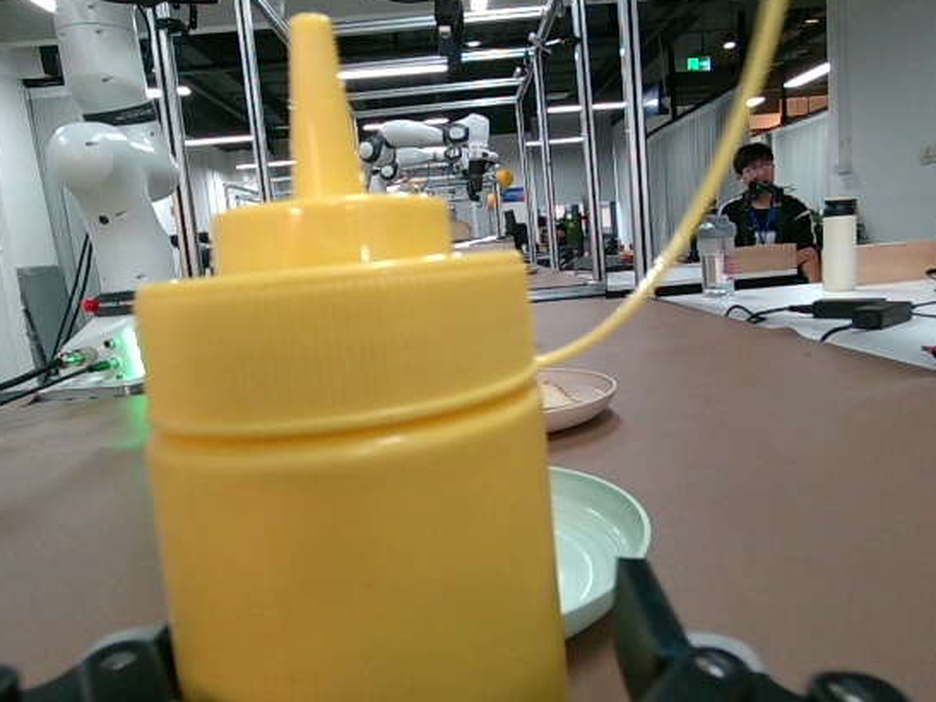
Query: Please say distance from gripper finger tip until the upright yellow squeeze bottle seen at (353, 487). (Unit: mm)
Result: 100 millimeters
